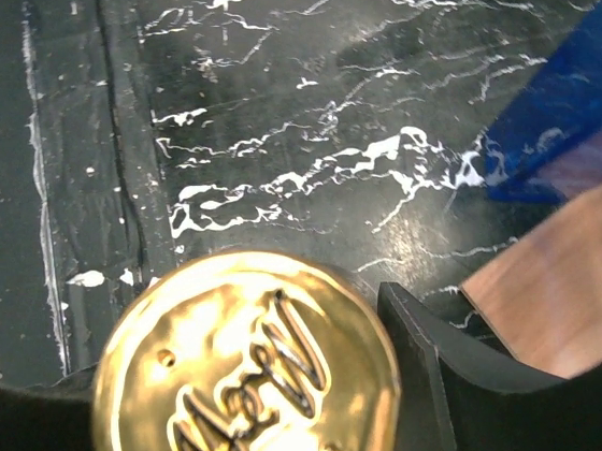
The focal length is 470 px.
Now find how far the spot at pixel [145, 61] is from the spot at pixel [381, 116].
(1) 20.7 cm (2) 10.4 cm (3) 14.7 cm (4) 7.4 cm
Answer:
1
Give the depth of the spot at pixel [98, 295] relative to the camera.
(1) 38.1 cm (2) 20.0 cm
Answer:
1
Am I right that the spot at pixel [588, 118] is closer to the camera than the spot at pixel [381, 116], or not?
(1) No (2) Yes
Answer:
2
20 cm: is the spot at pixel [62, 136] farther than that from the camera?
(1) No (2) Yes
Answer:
2
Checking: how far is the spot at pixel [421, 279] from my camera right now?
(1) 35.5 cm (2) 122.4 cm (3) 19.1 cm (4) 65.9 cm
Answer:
1
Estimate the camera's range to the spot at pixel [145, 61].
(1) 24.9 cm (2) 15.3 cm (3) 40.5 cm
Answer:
3
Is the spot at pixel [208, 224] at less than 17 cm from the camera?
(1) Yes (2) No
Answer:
2
